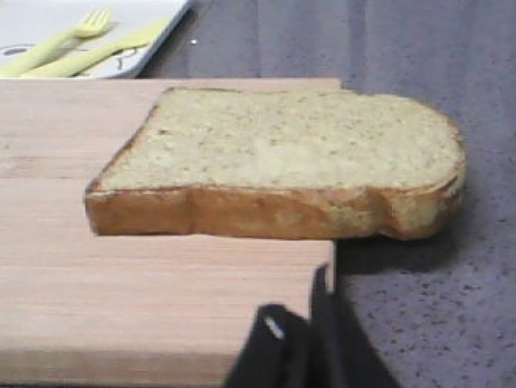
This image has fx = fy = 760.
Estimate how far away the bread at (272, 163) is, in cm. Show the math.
Actual size ~ 13.9 cm
Endpoints: (111, 162), (466, 166)
Apparent size = sqrt((466 - 111)**2 + (166 - 162)**2) = 355 px
Depth = focal length * actual size / apparent size = 760 * 13.9 / 355 = 29.8 cm
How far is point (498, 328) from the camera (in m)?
0.26
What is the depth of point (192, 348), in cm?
22.7
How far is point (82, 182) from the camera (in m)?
0.33
